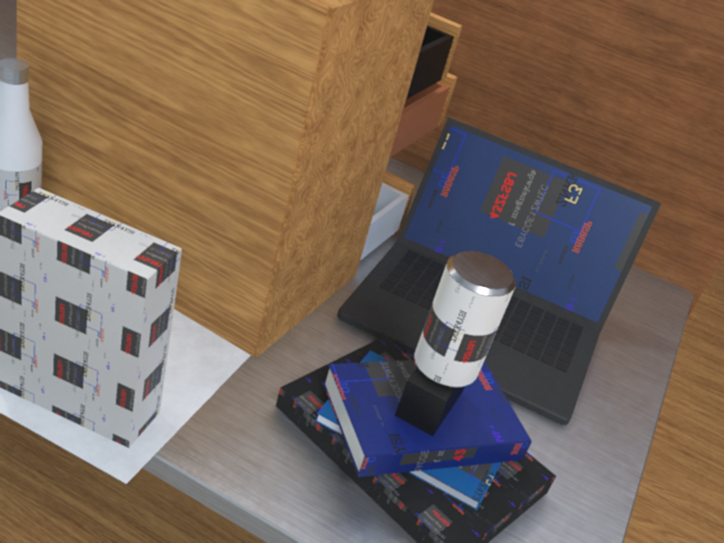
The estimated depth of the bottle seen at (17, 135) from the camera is 94 centimetres.
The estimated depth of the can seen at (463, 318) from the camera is 77 centimetres.
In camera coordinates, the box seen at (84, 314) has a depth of 76 centimetres.
